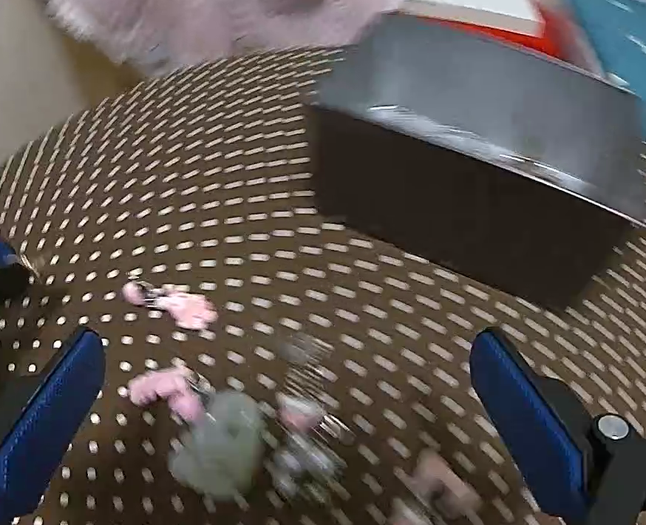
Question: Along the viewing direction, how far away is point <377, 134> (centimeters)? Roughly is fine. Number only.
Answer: 16

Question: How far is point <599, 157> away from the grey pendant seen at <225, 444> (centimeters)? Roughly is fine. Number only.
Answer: 23

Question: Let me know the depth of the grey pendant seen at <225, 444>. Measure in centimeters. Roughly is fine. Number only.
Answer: 16

